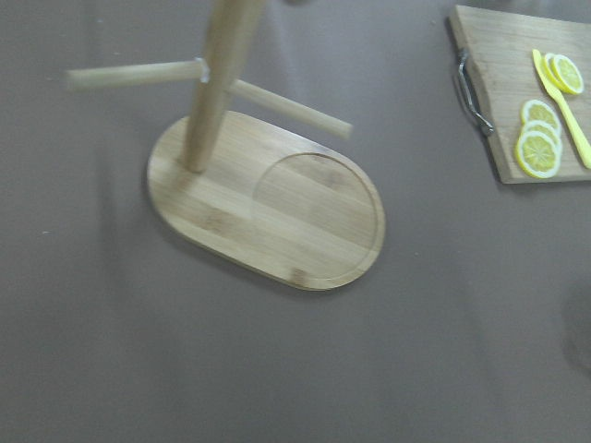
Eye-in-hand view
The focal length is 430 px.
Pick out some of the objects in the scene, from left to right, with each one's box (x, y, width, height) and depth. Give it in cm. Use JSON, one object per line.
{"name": "wooden mug rack", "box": [66, 0, 319, 290], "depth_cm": 37.4}
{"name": "wooden cutting board", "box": [450, 6, 141, 178], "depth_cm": 52.0}
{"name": "yellow lemon slice", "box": [514, 131, 47, 47], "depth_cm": 47.9}
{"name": "yellow lemon slice", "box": [521, 100, 40, 37], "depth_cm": 51.1}
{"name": "yellow lemon slice", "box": [522, 120, 40, 35], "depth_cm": 49.4}
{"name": "yellow lemon slice", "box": [542, 53, 27, 39], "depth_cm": 54.3}
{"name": "yellow lemon slice", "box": [551, 54, 34, 40], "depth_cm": 54.3}

